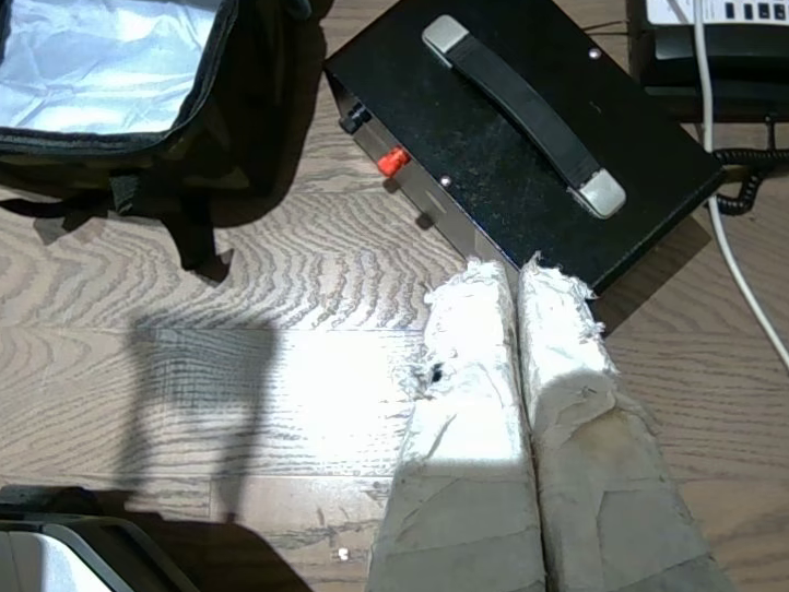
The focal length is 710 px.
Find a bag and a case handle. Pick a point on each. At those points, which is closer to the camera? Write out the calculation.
Bag: pixel (67, 57), depth ≈ 69.3 cm
Case handle: pixel (450, 40), depth ≈ 53.6 cm
Depths: 53.6 < 69.3
Closer to the camera: case handle
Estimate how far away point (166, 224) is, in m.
0.655
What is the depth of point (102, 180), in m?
0.585
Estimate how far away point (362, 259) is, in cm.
66.5
